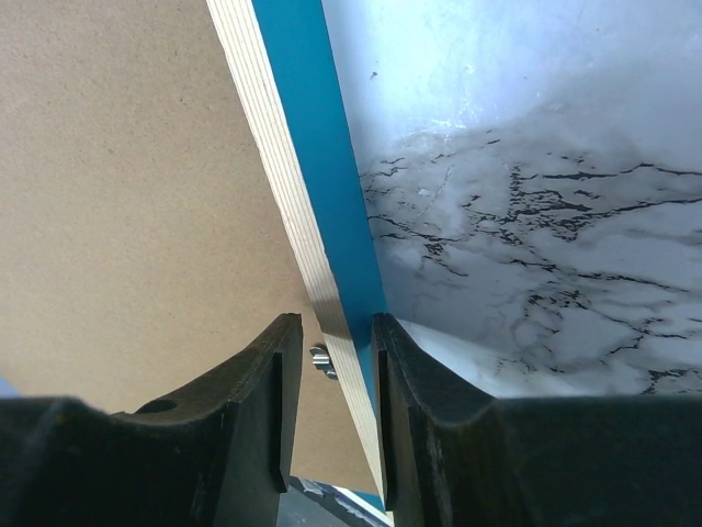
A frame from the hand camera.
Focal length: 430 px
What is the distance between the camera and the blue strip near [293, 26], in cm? ~9.6 centimetres.
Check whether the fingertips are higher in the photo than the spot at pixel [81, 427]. Yes.
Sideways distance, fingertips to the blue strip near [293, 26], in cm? Left: 0.7 centimetres.
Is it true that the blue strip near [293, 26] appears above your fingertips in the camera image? Yes.
